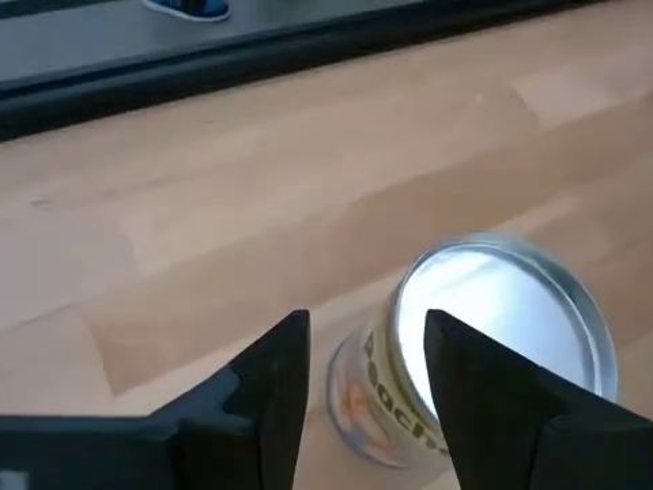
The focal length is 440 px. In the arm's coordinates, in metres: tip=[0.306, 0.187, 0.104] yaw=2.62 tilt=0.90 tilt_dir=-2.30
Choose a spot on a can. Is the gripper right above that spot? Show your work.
Can: at (486, 278)
Spot straight below the gripper: (289, 405)
Gap right in the picture ≈ 0.041 m
Gap up in the picture ≈ 0.020 m
Picture right, in the arm's axes = (cos(yaw), sin(yaw)) = (cos(2.62), sin(2.62)) = (-0.867, 0.498)
Picture up, in the arm's axes = (-sin(yaw), cos(yaw)) = (-0.498, -0.867)
Move = gap right × picture right + gap up × picture up = 0.041 × (-0.867, 0.498) + 0.020 × (-0.498, -0.867) = (-0.046, 0.003) m
Goal = tip + move = (0.306, 0.187) + (-0.046, 0.003) = (0.260, 0.190) m
Length of the move = √((-0.046)² + 0.003²) = 0.046 m
Lined up (within 0.02 m)? 0.046 ≥ 0.02, so no
